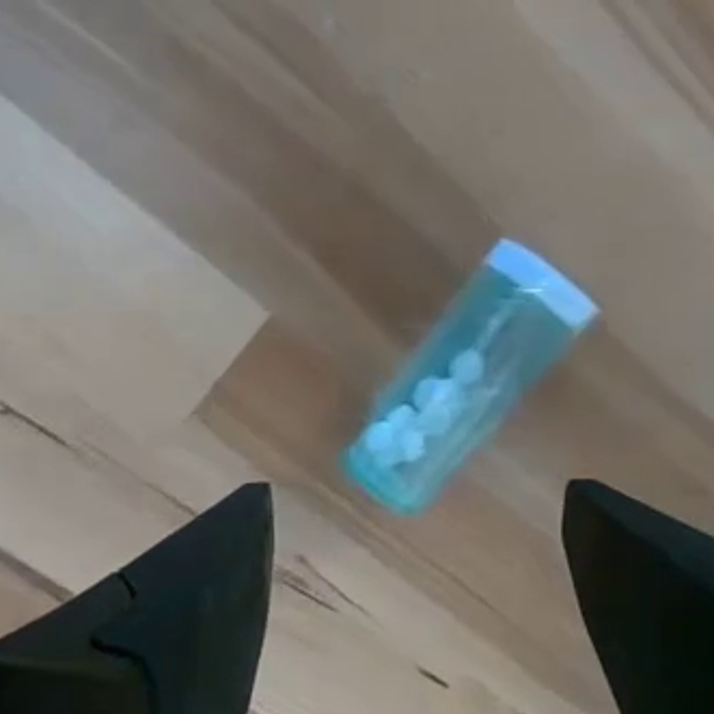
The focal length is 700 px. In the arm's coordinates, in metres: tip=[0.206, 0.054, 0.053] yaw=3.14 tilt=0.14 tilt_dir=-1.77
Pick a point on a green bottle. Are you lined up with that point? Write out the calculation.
Green bottle: pixel (469, 376)
Where the gripper would land: (402, 415)
Offset right in the image ≈ 0.015 m
Offset up in the image ≈ 0.009 m
Image right, in the arm's axes = (cos(yaw), sin(yaw)) = (cos(3.14), sin(3.14)) = (-1.000, 0.002)
Image up, in the arm's axes = (-sin(yaw), cos(yaw)) = (-0.002, -1.000)
Move = offset right × image right + offset up × image up = 0.015 × (-1.000, 0.002) + 0.009 × (-0.002, -1.000) = (-0.015, -0.009) m
Goal = tip + move = (0.206, 0.054) + (-0.015, -0.009) = (0.191, 0.045) m
Length of the move = √((-0.015)² + (-0.009)²) = 0.017 m
Lined up (within 0.02 m)? 0.017 < 0.02, so yes
